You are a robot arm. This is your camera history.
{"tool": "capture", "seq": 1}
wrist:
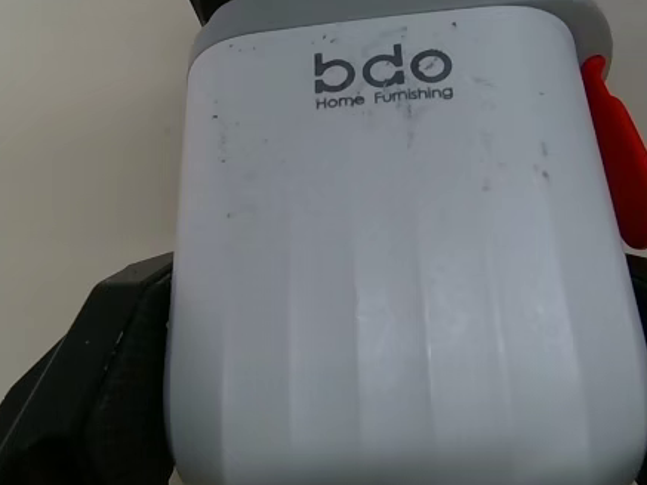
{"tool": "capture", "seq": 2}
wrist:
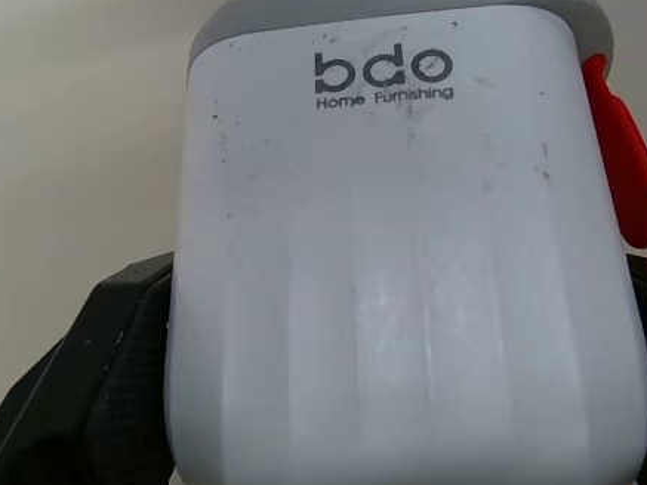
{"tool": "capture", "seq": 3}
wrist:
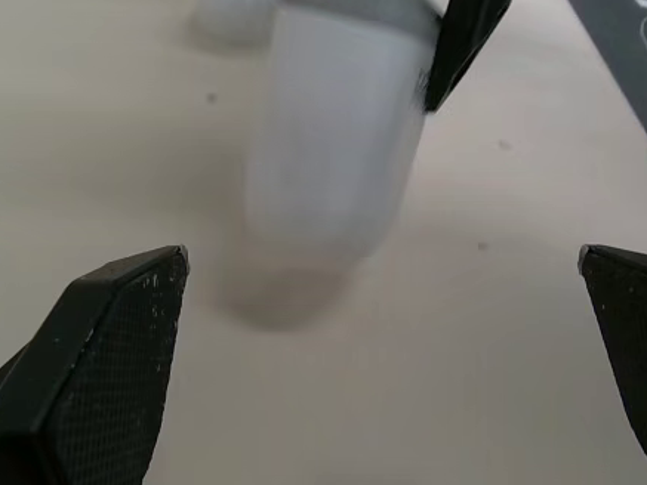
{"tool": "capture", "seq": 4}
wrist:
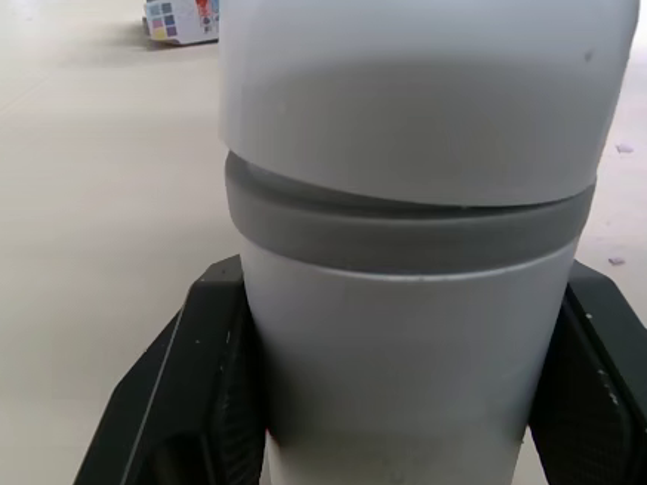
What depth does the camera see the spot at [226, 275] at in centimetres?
around 7.8 cm
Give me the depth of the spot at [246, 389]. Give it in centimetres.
around 7.0 cm
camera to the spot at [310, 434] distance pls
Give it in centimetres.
around 7.5 cm
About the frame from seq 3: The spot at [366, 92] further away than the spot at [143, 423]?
yep
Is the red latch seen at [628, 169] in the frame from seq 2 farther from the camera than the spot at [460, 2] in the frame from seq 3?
nope
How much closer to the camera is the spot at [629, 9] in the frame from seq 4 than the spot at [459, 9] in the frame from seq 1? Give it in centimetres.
2.0 cm
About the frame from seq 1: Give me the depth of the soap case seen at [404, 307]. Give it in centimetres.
around 6.6 cm
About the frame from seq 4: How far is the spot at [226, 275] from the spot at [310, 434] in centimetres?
around 2.4 cm
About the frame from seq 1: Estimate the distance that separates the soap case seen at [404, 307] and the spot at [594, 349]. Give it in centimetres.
around 2.2 cm
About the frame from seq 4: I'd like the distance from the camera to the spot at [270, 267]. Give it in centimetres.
around 6.5 cm
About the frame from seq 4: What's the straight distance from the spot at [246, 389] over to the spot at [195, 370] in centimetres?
around 0.8 cm
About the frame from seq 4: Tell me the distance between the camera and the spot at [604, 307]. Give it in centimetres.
around 7.0 cm
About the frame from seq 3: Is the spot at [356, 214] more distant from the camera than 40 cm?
nope
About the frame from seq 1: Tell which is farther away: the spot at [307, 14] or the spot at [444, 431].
the spot at [307, 14]
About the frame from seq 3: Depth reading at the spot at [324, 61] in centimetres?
around 15.5 cm
